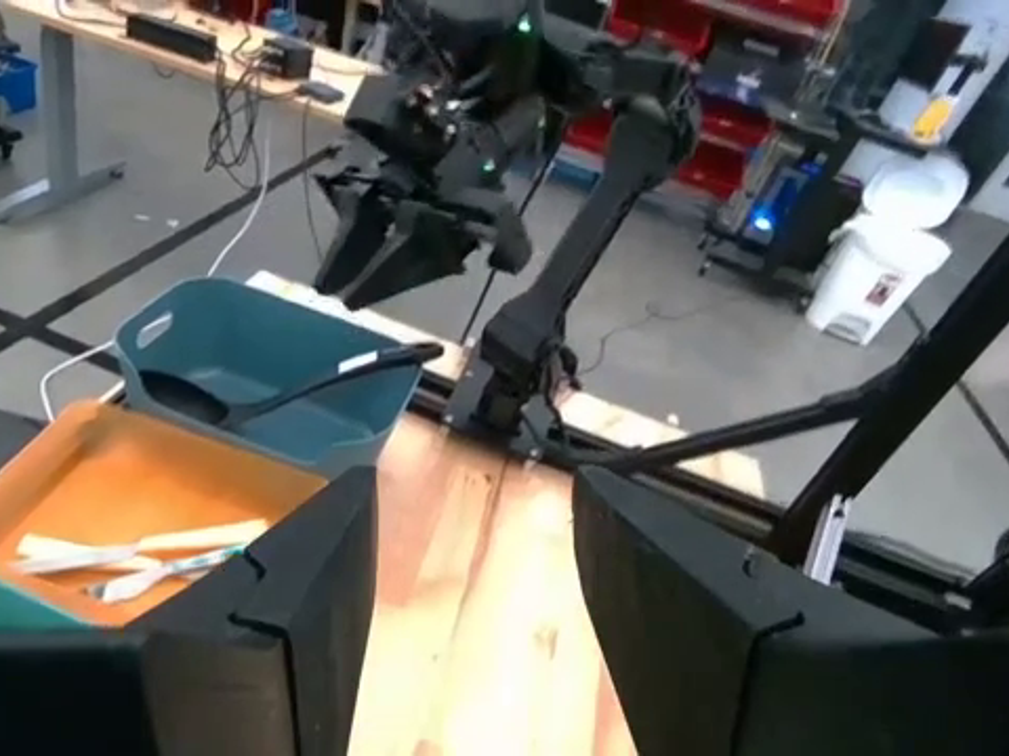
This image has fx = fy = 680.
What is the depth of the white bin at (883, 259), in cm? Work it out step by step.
Real size ≈ 59.3 cm
Opposite edges: (854, 341), (899, 230)
Size in pixels = √((899 - 854)² + (341 - 230)²) = 120 px
Distance = focal length × real size / size in pixels = 680 × 59.3 / 120 = 336.0 cm
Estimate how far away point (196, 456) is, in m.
0.630
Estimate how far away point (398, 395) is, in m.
0.728
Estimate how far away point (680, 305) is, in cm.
350.4
